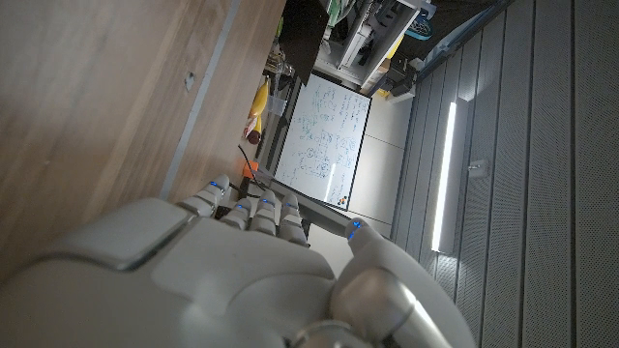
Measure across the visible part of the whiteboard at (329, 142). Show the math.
Actual size ≈ 72.6 cm
Edges: (288, 130), (359, 151)
Size in pixels = √((359 - 288)² + (151 - 130)²) = 74 px
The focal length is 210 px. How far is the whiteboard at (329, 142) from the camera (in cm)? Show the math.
Distance from the camera = focal length × actual size / size in pixels = 210 × 72.6 / 74 = 206.0 cm
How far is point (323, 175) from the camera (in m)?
2.056
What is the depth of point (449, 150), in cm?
169.8
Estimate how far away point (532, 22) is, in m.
1.463
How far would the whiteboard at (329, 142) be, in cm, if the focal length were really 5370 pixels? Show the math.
Distance from the camera = focal length × actual size / size in pixels = 5370 × 72.6 / 74 = 5268.4 cm
